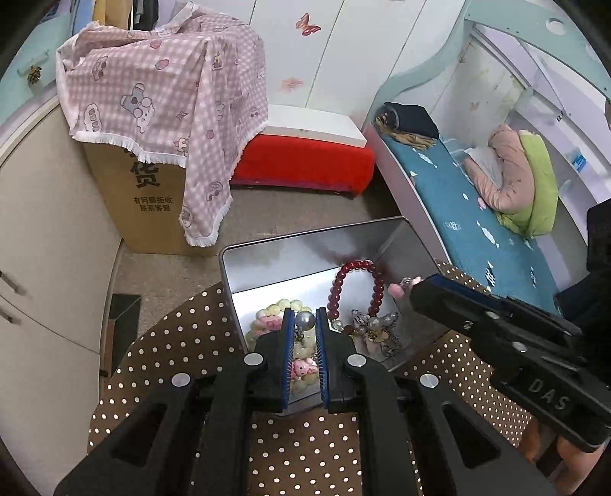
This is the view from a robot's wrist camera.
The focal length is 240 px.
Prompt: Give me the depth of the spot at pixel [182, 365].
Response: 0.140 metres

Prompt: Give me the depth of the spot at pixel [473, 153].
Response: 1.085 metres

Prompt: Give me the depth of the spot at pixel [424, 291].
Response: 0.118 metres

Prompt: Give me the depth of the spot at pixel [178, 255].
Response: 0.930 metres

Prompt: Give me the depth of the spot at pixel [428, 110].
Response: 1.180 metres

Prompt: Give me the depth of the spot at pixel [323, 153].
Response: 1.058 metres

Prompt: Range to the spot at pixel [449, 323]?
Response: 0.102 metres

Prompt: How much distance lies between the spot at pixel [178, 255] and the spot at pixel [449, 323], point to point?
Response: 1.045 metres

